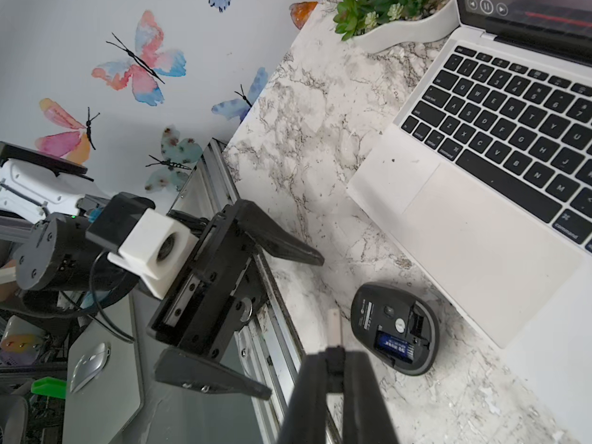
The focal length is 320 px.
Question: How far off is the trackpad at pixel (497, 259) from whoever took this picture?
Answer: 0.257 m from the camera.

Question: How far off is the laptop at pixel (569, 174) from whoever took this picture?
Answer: 0.241 m from the camera.

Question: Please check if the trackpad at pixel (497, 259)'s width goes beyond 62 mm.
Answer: yes

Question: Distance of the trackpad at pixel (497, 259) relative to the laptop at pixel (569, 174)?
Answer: About 0.080 m, straight-line.

